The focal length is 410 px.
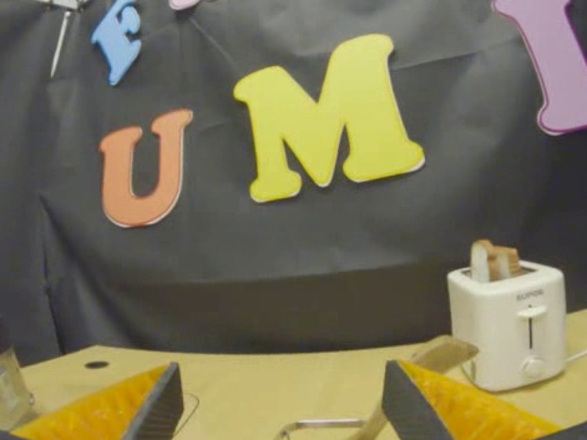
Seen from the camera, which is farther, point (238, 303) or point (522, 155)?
point (238, 303)

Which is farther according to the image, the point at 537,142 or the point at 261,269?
the point at 261,269

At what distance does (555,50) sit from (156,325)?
1.08m

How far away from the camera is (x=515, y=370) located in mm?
421

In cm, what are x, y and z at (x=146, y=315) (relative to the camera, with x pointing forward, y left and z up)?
(95.9, 36.4, -27.2)

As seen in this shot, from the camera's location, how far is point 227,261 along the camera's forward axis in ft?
2.79

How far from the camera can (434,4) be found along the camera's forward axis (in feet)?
2.15

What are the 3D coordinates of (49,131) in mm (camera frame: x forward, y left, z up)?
(1237, 854, 355)

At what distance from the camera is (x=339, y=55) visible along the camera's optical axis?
747mm

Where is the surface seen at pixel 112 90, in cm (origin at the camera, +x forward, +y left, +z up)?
(110.0, 53.8, 44.4)

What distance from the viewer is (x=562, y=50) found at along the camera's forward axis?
0.55 m

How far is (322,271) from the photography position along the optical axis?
758mm

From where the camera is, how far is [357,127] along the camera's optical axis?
73.1 centimetres

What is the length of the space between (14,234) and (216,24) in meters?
0.93

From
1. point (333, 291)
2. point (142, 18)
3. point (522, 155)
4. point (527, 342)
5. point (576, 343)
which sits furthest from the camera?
point (142, 18)

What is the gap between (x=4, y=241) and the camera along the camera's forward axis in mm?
1035

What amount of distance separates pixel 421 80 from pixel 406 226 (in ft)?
0.97

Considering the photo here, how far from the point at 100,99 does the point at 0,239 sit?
588mm

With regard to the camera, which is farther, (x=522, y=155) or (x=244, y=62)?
(x=244, y=62)

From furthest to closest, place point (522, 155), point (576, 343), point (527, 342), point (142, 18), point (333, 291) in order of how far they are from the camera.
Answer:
point (142, 18) → point (333, 291) → point (522, 155) → point (576, 343) → point (527, 342)

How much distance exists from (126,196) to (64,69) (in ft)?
2.39

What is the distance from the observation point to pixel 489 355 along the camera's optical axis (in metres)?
0.44

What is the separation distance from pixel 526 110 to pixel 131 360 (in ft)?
3.19
